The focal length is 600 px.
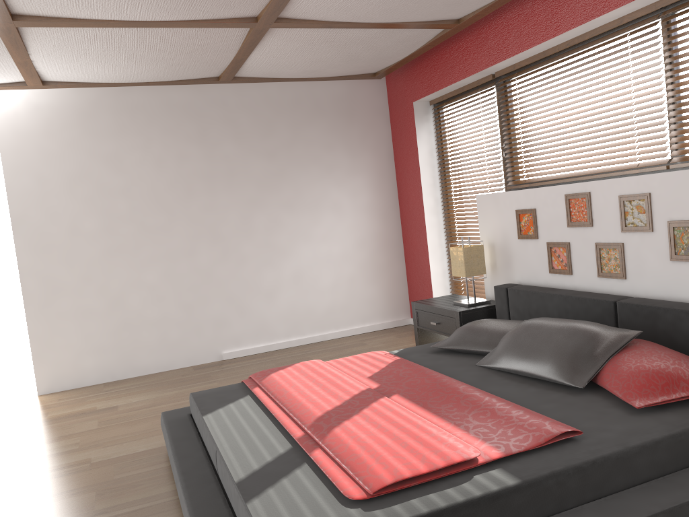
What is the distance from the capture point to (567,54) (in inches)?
152

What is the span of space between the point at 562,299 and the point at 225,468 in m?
2.20

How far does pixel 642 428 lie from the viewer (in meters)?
2.10

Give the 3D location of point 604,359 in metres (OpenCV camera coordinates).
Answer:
(1.12, 0.44, 2.58)

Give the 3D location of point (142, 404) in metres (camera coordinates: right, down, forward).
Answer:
(-1.43, 1.03, 4.21)

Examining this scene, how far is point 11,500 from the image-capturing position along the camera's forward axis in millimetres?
2848

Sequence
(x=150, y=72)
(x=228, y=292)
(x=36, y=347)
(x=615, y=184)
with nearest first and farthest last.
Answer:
(x=615, y=184) → (x=150, y=72) → (x=36, y=347) → (x=228, y=292)

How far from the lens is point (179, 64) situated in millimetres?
4143

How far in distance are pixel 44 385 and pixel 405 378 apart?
335 centimetres

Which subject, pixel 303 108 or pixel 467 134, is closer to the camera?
pixel 467 134

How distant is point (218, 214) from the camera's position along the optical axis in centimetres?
529

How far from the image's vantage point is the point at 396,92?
18.6ft

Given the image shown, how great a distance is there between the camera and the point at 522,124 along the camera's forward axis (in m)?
4.29

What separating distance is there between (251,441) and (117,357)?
3037 mm

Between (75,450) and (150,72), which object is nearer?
(75,450)

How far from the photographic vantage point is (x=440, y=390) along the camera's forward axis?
2.67 metres

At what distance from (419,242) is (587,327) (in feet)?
9.74

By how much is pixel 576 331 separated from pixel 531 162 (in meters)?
1.96

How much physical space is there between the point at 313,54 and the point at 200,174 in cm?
158

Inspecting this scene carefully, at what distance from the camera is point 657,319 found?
2876 mm

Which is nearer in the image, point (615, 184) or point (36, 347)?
point (615, 184)

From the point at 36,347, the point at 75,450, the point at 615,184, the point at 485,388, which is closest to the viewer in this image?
the point at 485,388

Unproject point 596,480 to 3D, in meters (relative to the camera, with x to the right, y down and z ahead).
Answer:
(0.80, 0.71, 1.90)
